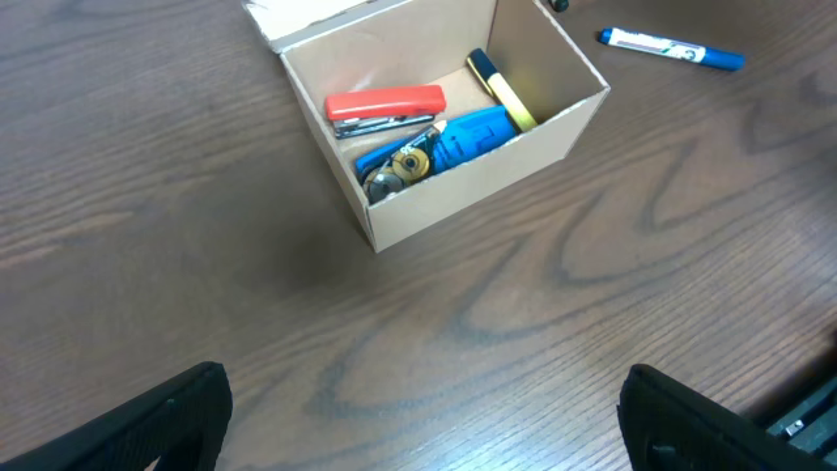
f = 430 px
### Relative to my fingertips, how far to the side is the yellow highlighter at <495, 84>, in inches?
right by 2.6

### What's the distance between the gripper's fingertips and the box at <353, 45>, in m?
0.292

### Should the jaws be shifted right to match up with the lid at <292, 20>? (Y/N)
N.

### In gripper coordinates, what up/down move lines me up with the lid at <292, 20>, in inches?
up by 3.2

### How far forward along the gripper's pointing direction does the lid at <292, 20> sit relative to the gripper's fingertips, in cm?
38.8

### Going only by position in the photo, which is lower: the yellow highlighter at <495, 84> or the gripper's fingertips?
The gripper's fingertips.

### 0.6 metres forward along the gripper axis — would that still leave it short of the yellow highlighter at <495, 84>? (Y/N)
N.

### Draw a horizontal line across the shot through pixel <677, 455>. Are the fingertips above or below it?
Above.

